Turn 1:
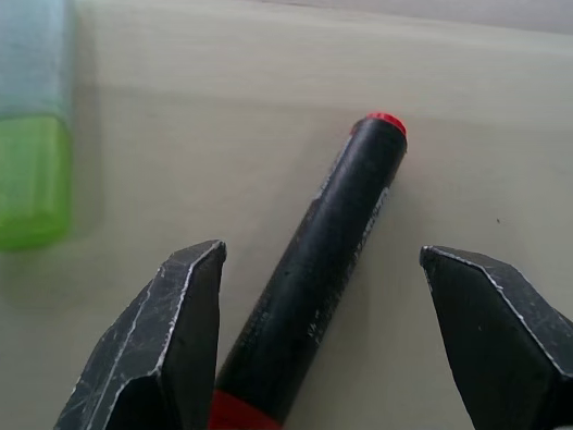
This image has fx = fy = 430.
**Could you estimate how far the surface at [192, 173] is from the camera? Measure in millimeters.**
130

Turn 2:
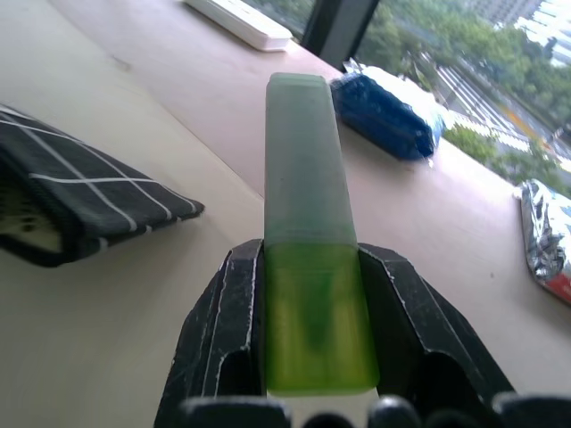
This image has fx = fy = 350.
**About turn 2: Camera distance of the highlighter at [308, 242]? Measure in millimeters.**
92

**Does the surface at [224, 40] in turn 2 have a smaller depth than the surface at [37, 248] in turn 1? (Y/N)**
N

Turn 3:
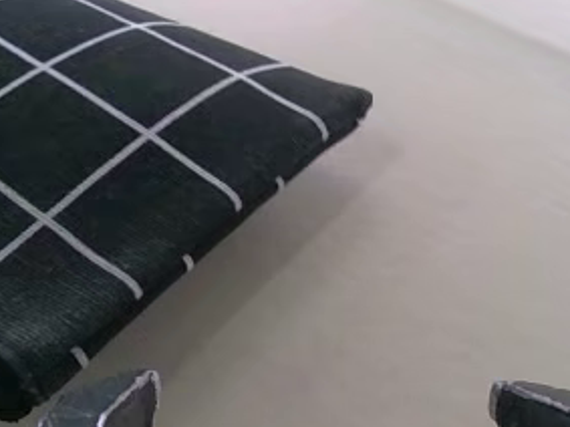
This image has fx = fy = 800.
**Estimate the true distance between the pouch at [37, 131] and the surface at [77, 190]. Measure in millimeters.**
23

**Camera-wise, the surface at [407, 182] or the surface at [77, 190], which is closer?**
surface at [77, 190]

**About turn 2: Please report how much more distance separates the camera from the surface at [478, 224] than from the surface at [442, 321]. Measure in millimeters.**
302

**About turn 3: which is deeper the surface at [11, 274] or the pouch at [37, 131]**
pouch at [37, 131]

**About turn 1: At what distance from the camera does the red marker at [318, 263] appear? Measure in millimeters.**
112

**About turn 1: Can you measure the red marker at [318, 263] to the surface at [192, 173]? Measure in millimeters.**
48

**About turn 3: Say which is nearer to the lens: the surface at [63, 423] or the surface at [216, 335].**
surface at [63, 423]

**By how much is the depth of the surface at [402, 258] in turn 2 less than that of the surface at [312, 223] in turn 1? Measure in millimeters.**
35

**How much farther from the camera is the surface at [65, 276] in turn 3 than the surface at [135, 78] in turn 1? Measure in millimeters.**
26

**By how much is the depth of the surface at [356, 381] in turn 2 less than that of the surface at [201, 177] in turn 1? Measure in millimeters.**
56

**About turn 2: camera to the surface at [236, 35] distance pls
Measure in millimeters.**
498

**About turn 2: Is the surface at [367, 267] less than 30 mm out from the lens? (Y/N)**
N

